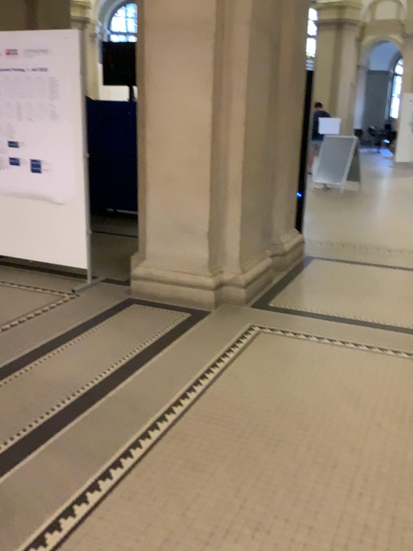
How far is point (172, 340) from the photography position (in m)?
3.67

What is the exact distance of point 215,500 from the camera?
2.16 m

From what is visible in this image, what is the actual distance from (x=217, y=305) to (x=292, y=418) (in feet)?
5.22

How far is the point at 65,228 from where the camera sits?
4.66 metres

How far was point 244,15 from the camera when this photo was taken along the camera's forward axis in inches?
152

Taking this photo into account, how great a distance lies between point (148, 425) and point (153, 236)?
1.96 metres

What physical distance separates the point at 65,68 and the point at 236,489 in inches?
132

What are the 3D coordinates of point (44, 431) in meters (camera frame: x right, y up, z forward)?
(-0.73, -0.70, 2.59)

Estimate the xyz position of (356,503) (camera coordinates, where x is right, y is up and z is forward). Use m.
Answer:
(0.57, -0.87, 2.16)

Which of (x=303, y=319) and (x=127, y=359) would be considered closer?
(x=127, y=359)

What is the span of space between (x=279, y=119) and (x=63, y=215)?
1904 mm

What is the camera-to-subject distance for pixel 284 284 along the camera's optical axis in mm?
4768

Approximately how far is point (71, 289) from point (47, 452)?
2271 millimetres

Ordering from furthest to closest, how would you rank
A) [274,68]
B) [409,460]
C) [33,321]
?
[274,68], [33,321], [409,460]

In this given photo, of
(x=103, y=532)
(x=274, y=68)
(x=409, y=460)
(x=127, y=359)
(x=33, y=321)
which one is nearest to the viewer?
(x=103, y=532)

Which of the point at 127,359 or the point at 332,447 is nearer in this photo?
the point at 332,447

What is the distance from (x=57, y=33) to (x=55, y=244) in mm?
1625

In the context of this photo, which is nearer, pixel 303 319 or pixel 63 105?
pixel 303 319

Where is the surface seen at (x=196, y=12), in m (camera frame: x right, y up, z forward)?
(-0.06, 1.75, 3.78)

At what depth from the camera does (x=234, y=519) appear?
2059 millimetres

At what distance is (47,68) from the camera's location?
4.37 m

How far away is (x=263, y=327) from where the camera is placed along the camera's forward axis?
12.8ft

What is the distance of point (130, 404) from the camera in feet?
9.36
